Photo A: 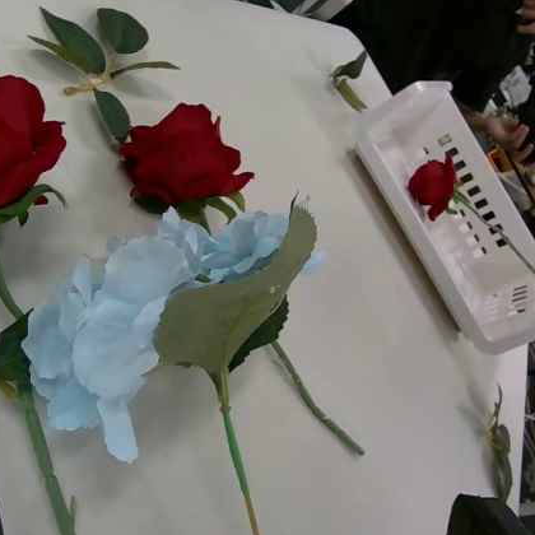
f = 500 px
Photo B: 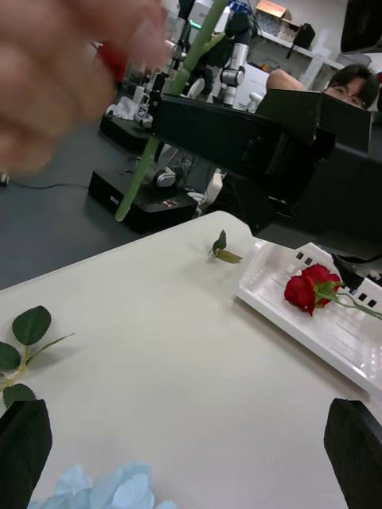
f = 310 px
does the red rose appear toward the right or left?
right

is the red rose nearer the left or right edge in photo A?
left

